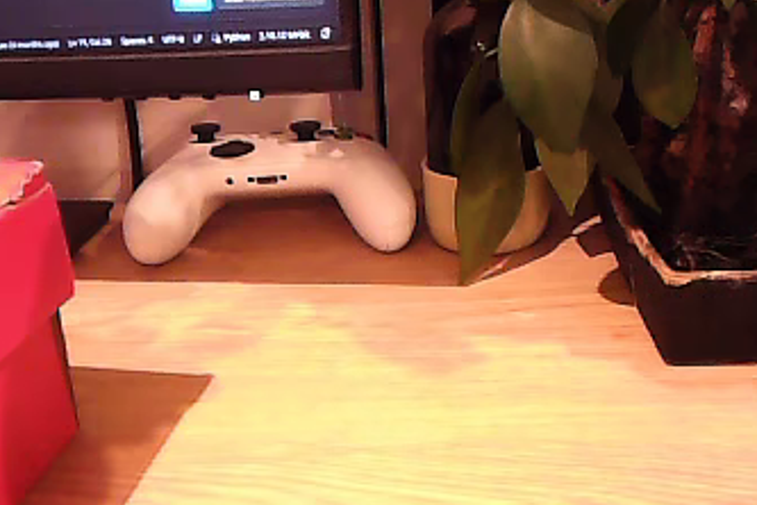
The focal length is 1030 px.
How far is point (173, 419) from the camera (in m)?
0.426
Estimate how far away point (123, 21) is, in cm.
42.6
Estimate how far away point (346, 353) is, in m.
0.462
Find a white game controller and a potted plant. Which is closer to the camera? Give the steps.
White game controller: at (212, 174), depth ≈ 55.7 cm
Potted plant: at (662, 64), depth ≈ 40.4 cm
Compare the depths: 40.4 < 55.7
Closer to the camera: potted plant
